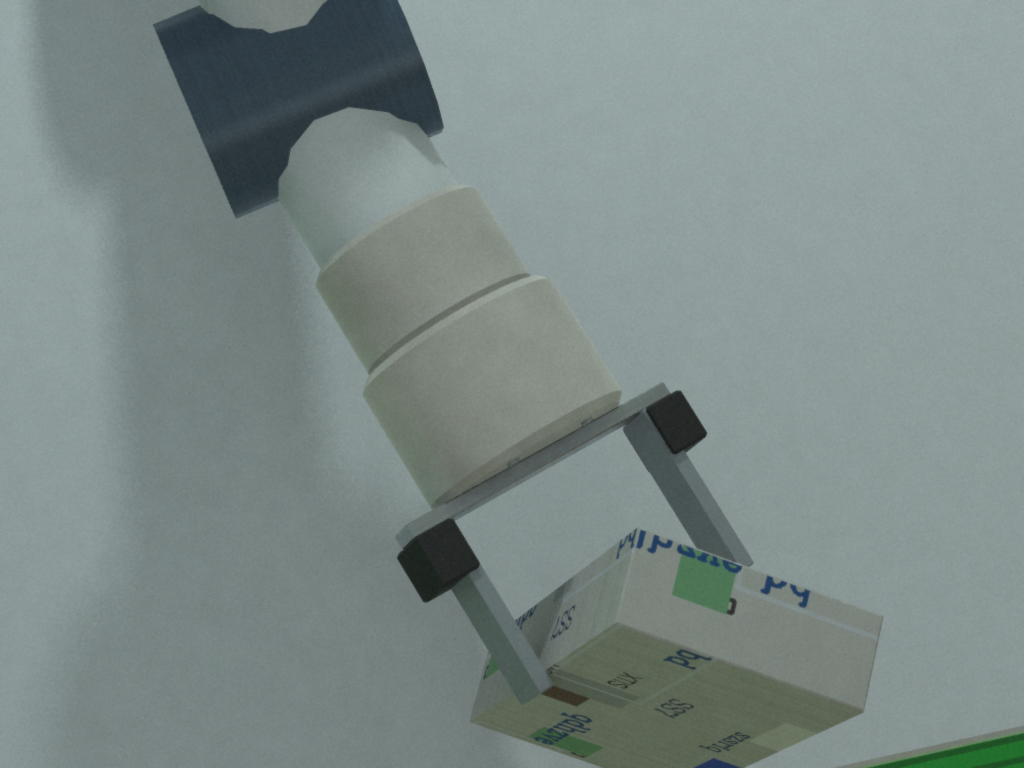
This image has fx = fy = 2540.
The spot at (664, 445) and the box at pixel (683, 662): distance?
0.116 m
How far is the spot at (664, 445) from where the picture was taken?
0.955 m
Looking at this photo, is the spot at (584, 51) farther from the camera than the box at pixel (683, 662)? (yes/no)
Yes
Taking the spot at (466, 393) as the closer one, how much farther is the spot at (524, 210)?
0.205 m
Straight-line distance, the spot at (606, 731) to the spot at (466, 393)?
0.147 m
